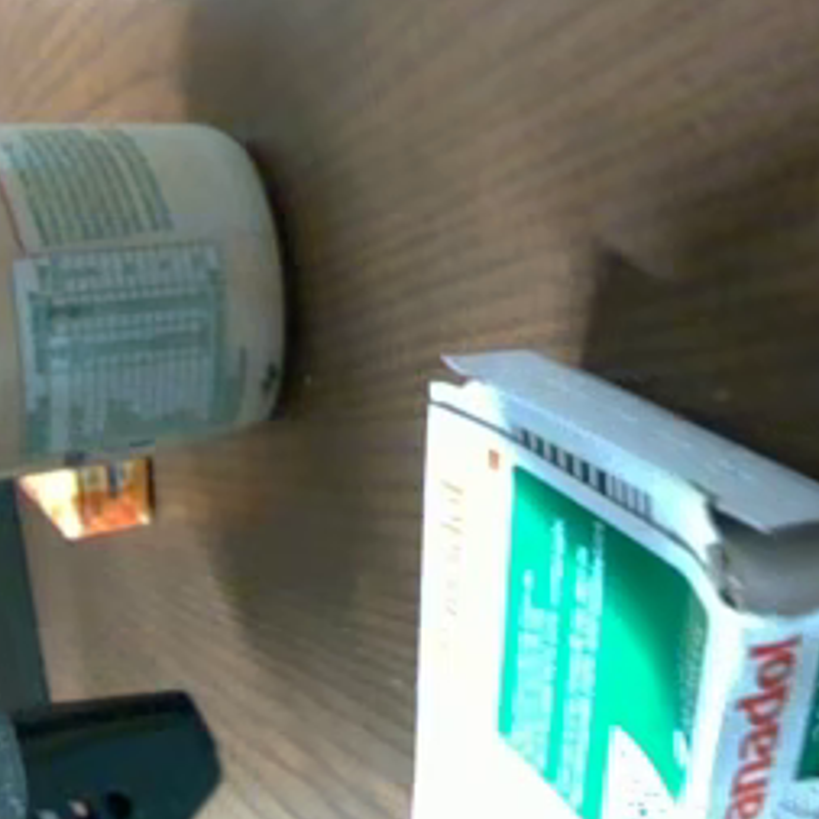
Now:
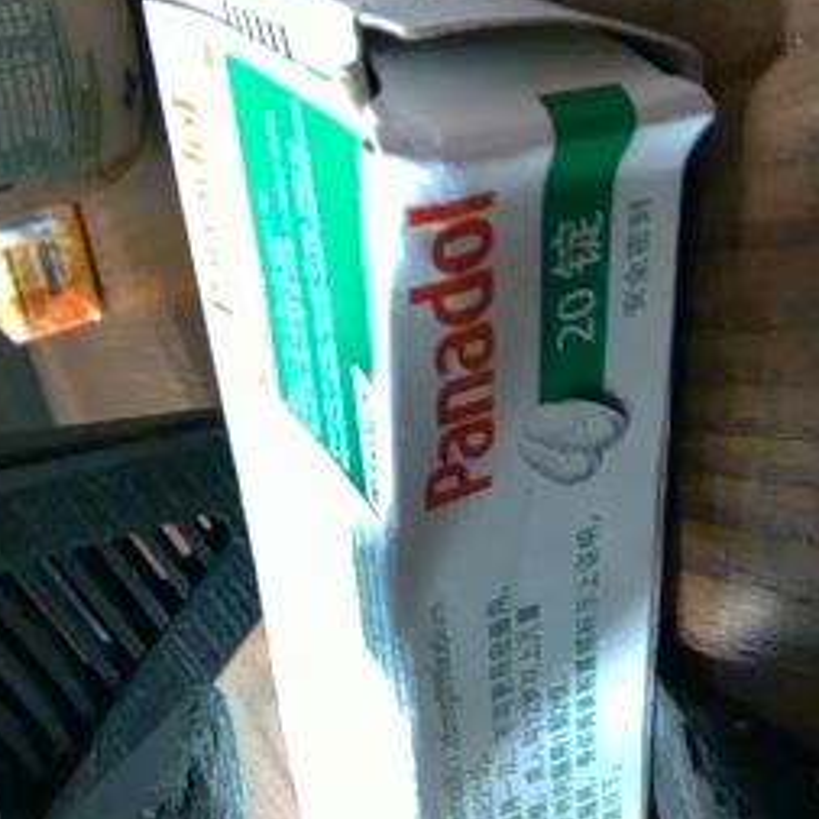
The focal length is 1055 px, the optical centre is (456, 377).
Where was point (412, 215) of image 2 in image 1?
[751, 650]
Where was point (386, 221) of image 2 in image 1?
[730, 652]
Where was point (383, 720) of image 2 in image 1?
out of view
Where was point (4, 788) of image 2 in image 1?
out of view
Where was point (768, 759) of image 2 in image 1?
on the gripper
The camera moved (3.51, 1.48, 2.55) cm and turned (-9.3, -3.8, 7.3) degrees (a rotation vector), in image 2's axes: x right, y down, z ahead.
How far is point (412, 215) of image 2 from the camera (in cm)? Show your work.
In image 1: (751, 650)
Lens distortion: small
Without the rotation = (751, 650) rotated by (9.3, 3.8, -7.3) degrees = (841, 434)
Disparity in x = 841 - 412 = 429 px
Pixels from centre = 841 - 456 = 385 px
Depth = (focal length * move right - pixels from centre * move ahead) / disparity = (1055 * 3.51 - 385 * 2.55) / 429 = (3703.05 - 981.75) / 429 = 2721.3 / 429 = 6.3 cm
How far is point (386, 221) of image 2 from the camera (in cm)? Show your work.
In image 1: (730, 652)
Lens distortion: small
Without the rotation = (730, 652) rotated by (9.3, 3.8, -7.3) degrees = (820, 438)
Disparity in x = 820 - 386 = 434 px
Pixels from centre = 820 - 456 = 364 px
Depth = (focal length * move right - pixels from centre * move ahead) / disparity = (1055 * 3.51 - 364 * 2.55) / 434 = (3703.05 - 928.2) / 434 = 2774.85 / 434 = 6.4 cm
